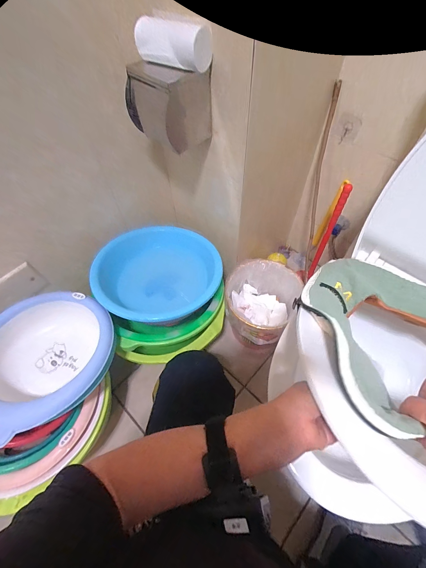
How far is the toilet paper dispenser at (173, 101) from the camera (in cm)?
53.2
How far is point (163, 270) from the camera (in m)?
0.679
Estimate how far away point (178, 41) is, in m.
0.424
